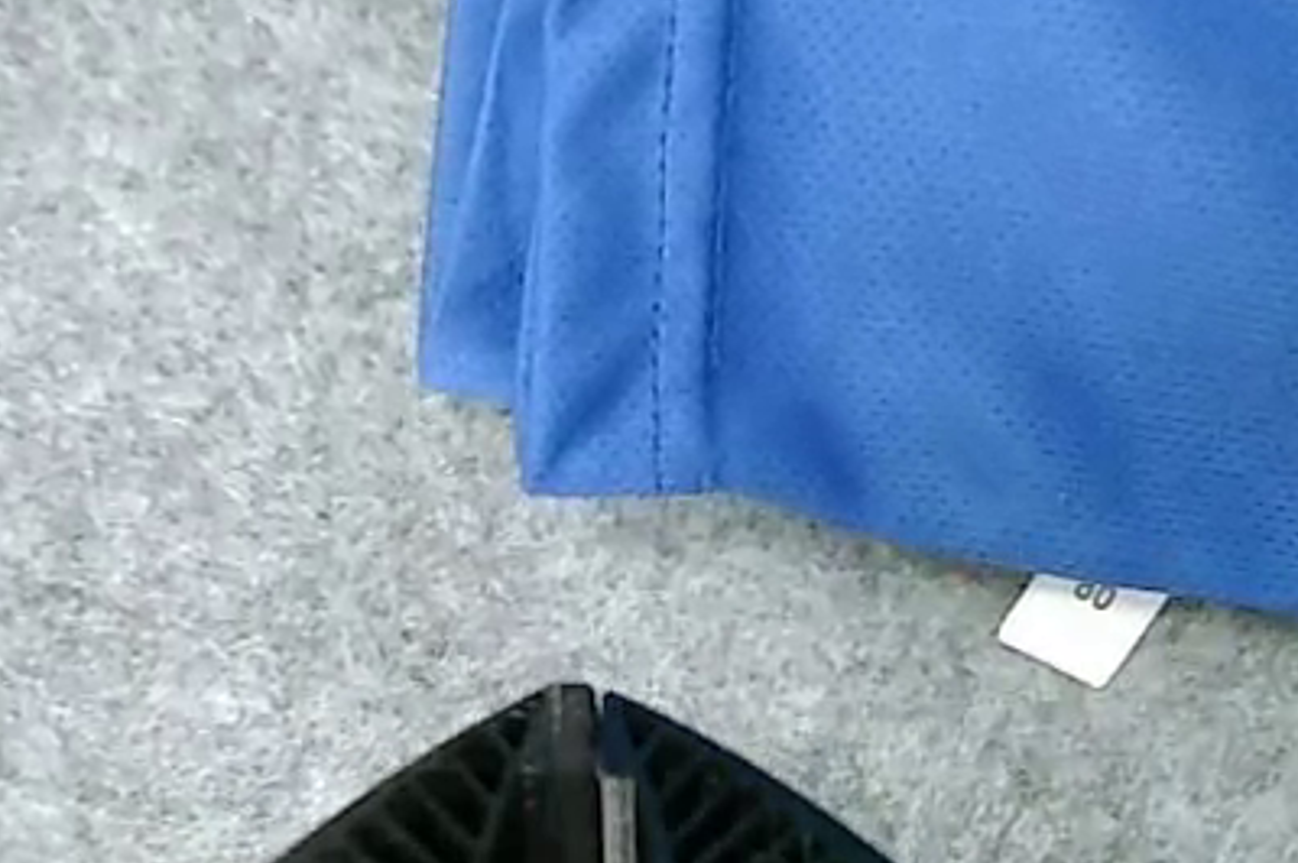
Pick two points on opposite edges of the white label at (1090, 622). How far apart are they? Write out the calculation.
Real span ≈ 1.4 cm
Edges: (1022, 589), (1135, 645)
Span in the image = √((1135 - 1022)² + (645 - 589)²) = 126 px
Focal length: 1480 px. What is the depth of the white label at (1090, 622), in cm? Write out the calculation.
Distance from the camera = focal length · real span / span in the image = 1480 · 1.4 / 126 = 16.4 cm
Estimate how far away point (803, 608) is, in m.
0.161
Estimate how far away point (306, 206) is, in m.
0.153
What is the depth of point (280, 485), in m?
0.162
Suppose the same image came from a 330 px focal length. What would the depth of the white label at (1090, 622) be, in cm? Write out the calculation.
Distance from the camera = focal length · real span / span in the image = 330 · 1.4 / 126 = 3.7 cm
